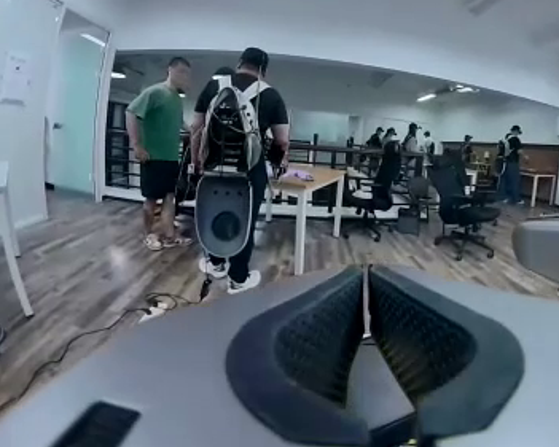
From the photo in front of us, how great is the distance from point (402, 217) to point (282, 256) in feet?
5.089

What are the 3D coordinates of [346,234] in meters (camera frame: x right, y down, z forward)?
(0.767, 0.151, 2.825)

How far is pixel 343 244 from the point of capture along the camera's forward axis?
2564mm

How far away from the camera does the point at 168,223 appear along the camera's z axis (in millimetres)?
2496

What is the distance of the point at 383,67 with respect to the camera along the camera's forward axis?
2.540 meters

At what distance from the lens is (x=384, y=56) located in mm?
2484

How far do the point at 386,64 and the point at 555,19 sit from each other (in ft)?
10.550

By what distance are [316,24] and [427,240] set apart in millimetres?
3181

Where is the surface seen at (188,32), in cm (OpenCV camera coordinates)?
(-144.8, -243.1, 271.8)

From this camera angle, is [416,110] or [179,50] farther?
[416,110]

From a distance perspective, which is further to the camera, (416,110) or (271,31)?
(416,110)

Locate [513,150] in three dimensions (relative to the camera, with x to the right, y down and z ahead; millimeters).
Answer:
(4641, -1211, 3174)

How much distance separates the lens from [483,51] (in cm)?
214.8

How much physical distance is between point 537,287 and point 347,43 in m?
3.536

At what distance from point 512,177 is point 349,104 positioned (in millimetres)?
3972

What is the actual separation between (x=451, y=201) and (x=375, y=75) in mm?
3424

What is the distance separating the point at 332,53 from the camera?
2.579 metres

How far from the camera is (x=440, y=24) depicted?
2144 mm

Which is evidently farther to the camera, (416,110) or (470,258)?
(416,110)

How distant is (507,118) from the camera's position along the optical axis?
340.8cm

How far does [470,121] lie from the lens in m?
3.849
